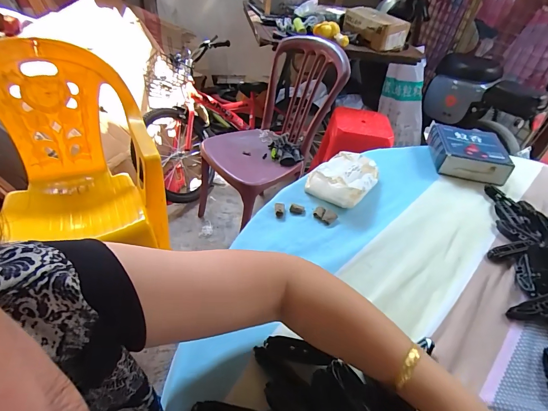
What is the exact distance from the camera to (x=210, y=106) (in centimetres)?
200.3

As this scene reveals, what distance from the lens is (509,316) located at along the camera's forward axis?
446mm

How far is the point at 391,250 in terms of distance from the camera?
1.641 ft

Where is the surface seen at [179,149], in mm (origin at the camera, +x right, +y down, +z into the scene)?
(-522, -307, 1768)

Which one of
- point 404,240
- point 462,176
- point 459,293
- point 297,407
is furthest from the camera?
point 462,176

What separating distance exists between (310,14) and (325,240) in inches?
66.82

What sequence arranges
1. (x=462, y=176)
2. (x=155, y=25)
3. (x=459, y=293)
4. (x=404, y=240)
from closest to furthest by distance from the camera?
1. (x=459, y=293)
2. (x=404, y=240)
3. (x=462, y=176)
4. (x=155, y=25)

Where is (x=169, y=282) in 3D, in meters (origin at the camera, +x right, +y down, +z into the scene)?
(-0.086, 0.063, 0.266)

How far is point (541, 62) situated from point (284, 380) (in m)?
2.81

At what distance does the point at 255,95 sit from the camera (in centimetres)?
219.9

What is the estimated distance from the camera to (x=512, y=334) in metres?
0.43

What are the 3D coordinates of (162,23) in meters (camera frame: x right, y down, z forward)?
(-0.858, -1.392, 2.458)

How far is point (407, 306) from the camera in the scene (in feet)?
1.42

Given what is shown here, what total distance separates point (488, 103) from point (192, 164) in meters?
1.94

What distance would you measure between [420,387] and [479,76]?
241.0 cm

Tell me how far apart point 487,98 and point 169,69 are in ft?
6.56

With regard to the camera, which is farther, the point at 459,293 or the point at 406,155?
the point at 406,155

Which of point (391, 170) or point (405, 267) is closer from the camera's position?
point (405, 267)

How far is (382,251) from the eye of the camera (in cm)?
49.7

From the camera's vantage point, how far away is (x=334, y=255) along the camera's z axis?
0.49 m

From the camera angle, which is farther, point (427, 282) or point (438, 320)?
point (427, 282)

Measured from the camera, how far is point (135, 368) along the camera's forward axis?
24.3 cm

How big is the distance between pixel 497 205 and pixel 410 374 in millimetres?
489
